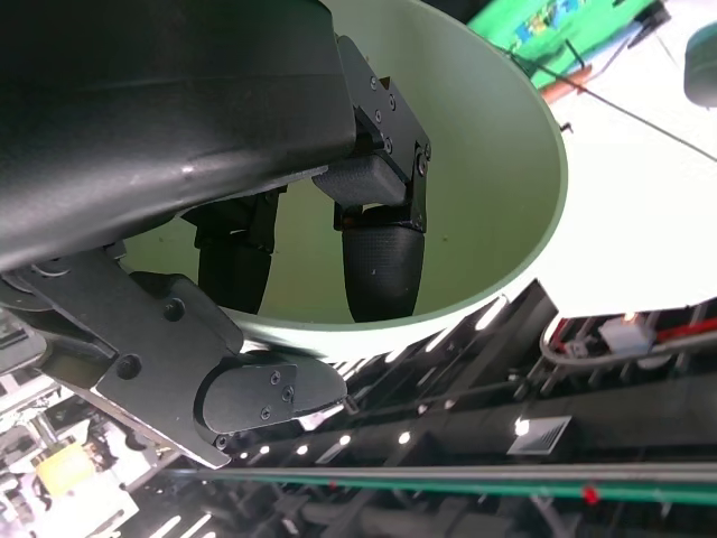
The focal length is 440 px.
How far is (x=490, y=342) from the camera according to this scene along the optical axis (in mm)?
5548

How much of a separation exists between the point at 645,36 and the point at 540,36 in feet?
3.13

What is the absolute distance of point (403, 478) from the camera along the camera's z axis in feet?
14.36

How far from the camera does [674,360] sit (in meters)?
3.71

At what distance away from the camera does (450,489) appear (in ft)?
12.82

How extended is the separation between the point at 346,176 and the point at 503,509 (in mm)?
4098

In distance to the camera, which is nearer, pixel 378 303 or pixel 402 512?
pixel 378 303

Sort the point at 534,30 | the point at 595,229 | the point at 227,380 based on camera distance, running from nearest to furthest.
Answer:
the point at 227,380 < the point at 534,30 < the point at 595,229

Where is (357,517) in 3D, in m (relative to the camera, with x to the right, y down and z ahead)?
(-0.086, 2.607, 4.584)

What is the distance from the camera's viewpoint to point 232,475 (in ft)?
21.41

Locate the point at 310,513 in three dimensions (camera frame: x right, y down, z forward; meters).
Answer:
(-0.648, 2.860, 5.097)

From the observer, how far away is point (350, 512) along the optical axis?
15.409ft

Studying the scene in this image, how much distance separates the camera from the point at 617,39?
4.093 ft

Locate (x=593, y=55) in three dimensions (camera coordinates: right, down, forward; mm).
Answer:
(678, -641, 1291)

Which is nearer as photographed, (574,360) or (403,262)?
(403,262)

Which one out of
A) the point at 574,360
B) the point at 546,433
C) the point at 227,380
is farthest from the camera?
the point at 574,360

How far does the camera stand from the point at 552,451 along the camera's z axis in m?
3.58

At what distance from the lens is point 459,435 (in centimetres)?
458.3

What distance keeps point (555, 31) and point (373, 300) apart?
0.89 m

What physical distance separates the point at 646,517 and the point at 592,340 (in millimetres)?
1896

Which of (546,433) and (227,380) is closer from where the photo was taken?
(227,380)

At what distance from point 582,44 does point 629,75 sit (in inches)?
24.19

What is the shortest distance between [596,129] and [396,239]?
178.5 centimetres
